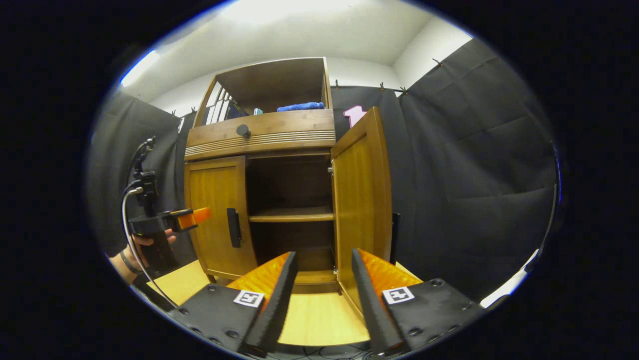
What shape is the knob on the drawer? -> Small and rounded
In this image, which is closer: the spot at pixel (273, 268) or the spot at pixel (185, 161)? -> The spot at pixel (273, 268).
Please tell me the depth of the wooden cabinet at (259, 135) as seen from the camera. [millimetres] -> 465 millimetres.
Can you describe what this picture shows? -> A fisheye view shows a wooden cabinet with one door open and empty shelves inside, dark curtains around it, gripper jaws in the foreground, and a hand holding another gripper on the left.
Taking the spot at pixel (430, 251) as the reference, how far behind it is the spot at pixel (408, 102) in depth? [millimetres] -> 206 millimetres.
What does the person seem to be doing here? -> Someone seems to be using hand-held grippers to open or close the doors of a wooden cabinet.
